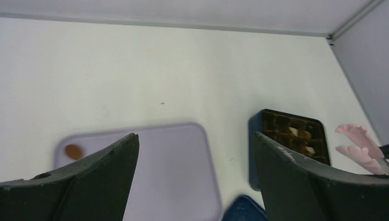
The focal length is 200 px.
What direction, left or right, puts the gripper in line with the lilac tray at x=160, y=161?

left

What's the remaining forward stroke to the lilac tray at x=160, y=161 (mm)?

105 millimeters

